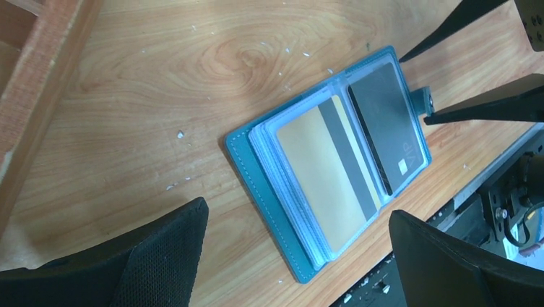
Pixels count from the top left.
Along the gripper's pointing direction, the dark VIP card located at (376, 93) lies ahead of the fingertips by 4.2 inches.
The arm's lateral step to align the jaws with the dark VIP card located at (376, 93) is 2.1 inches to the right.
